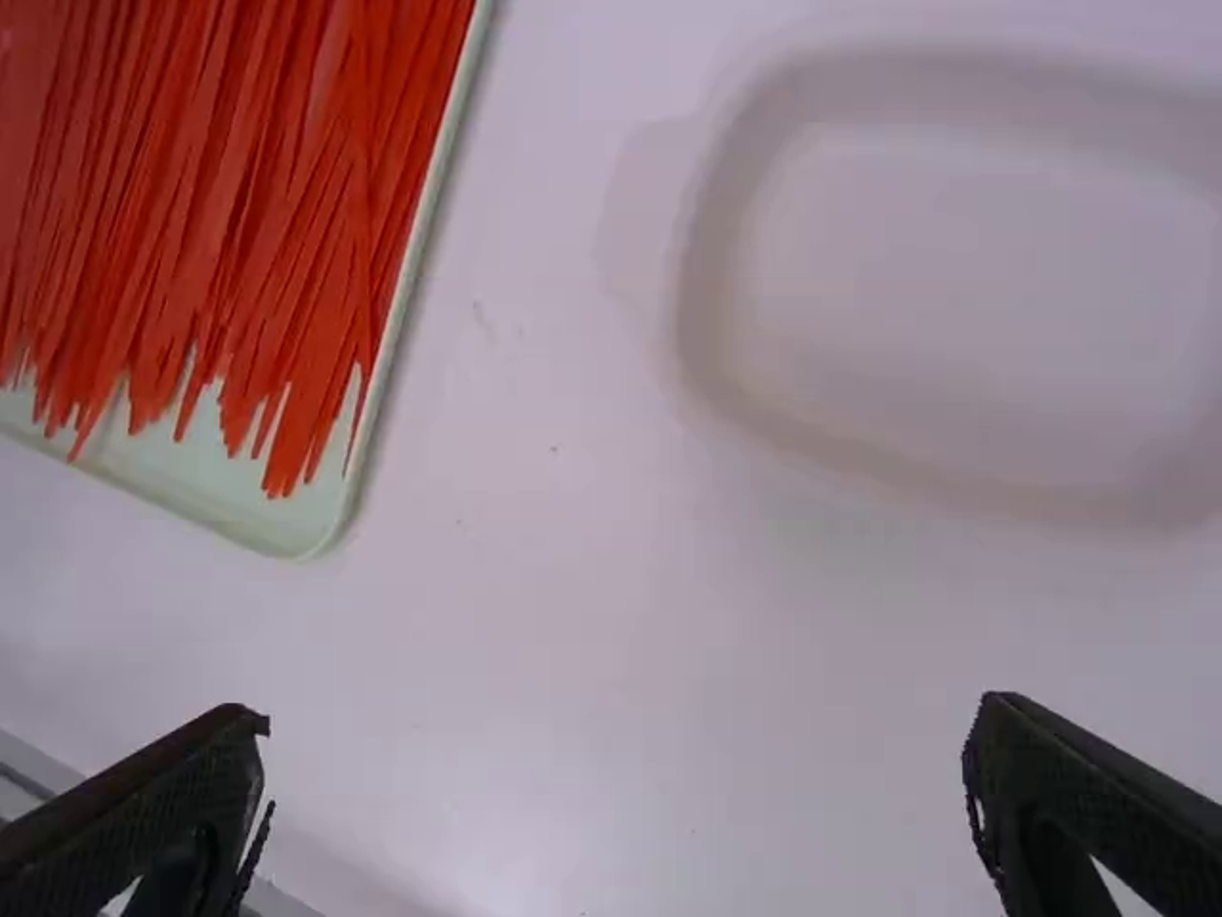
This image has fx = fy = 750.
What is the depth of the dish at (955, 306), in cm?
25.4
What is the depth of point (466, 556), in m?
0.31
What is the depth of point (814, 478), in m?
0.27
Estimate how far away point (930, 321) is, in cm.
25.9
